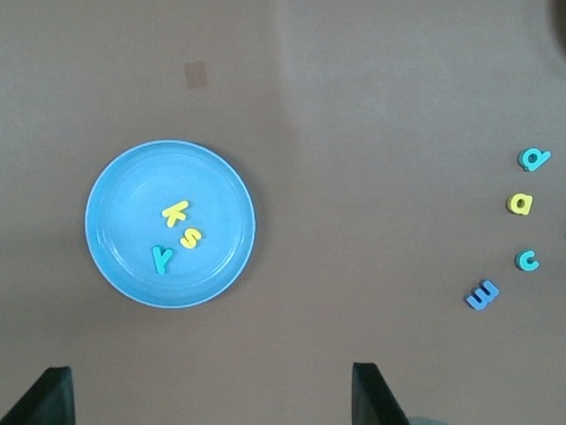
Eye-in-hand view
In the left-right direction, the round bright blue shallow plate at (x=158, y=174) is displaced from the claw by 9.2 cm left.
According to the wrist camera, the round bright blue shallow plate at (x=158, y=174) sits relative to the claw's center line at 5.2 cm up.
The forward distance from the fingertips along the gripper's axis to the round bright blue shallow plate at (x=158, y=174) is 40.2 cm.
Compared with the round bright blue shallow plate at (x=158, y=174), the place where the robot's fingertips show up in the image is lower.
